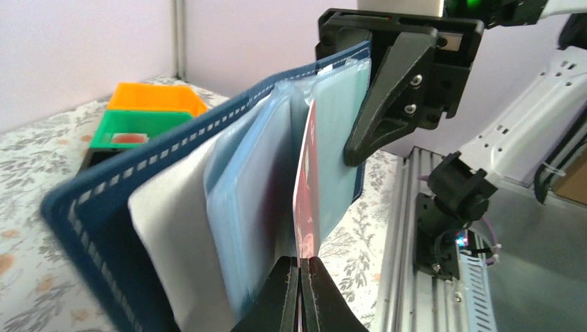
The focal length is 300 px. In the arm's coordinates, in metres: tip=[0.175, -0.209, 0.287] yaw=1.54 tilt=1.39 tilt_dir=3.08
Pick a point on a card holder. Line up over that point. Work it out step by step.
Card holder: at (84, 209)
Going straight down, the gripper lands: below the image
Gap right in the image ≈ -0.056 m
Gap up in the image ≈ -0.009 m, ignoring height (the point only appears above the landing spot because of the viewpoint)
Image right, in the arm's axes = (cos(yaw), sin(yaw)) = (cos(1.54), sin(1.54)) = (0.031, 1.000)
Image up, in the arm's axes = (-sin(yaw), cos(yaw)) = (-1.000, 0.031)
Move = gap right × image right + gap up × image up = -0.056 × (0.031, 1.000) + (-0.009) × (-1.000, 0.031) = (0.007, -0.056) m
Target = tip + move = (0.175, -0.209) + (0.007, -0.056) = (0.182, -0.265) m
Length of the move = √(0.007² + (-0.056)²) = 0.056 m
Lined up before the move (within 0.02 m)? 0.056 ≥ 0.02, so no
